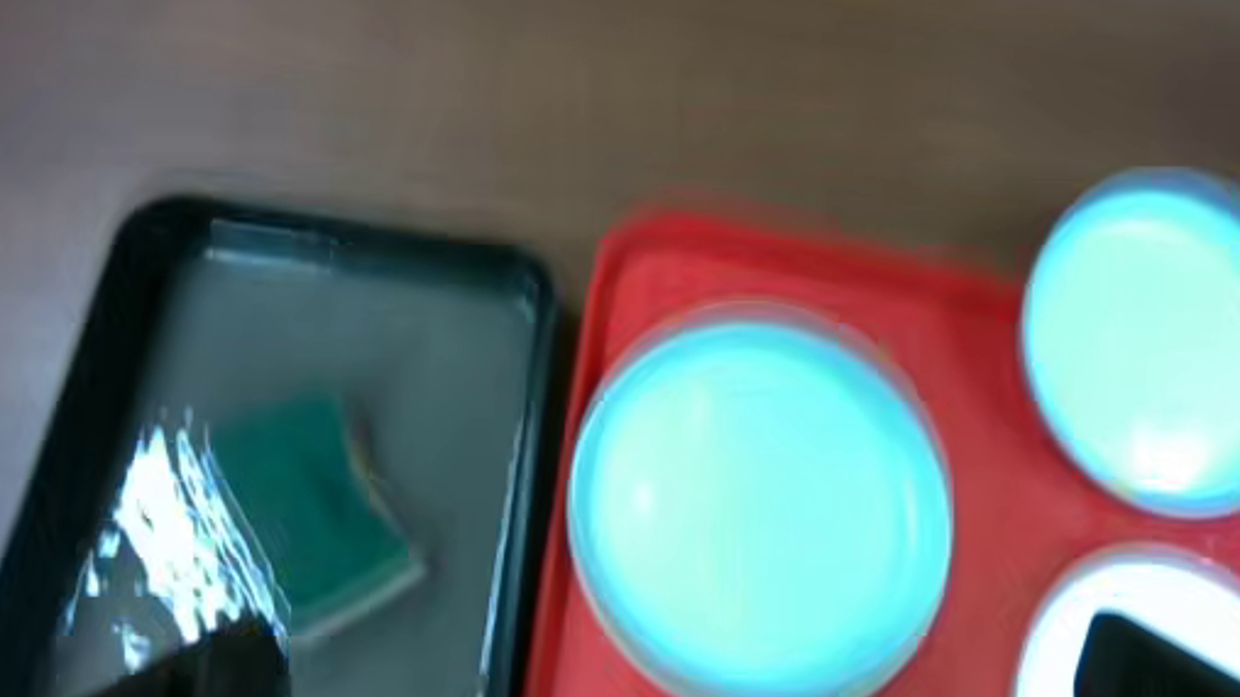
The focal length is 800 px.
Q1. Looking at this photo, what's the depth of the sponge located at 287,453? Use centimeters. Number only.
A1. 33.3

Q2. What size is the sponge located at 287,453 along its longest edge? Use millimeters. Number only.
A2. 97

